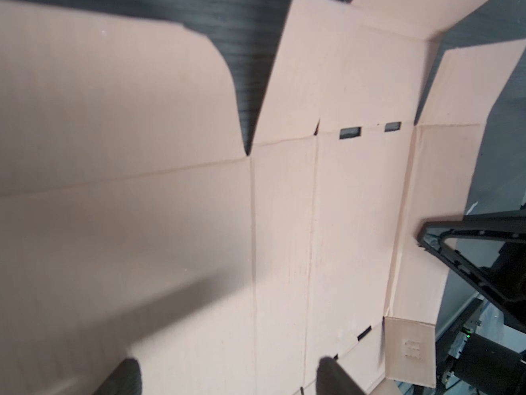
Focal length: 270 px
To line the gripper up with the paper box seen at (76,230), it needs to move 42 millimetres left.
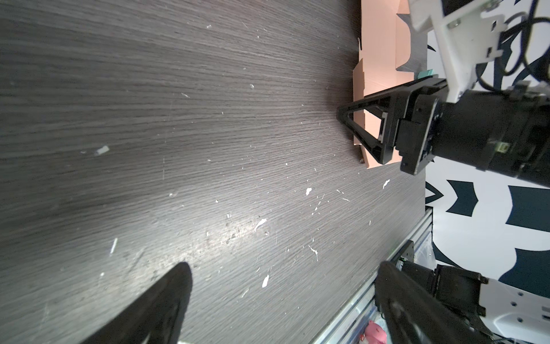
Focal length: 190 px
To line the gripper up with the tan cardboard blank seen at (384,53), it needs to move 197 millimetres right.
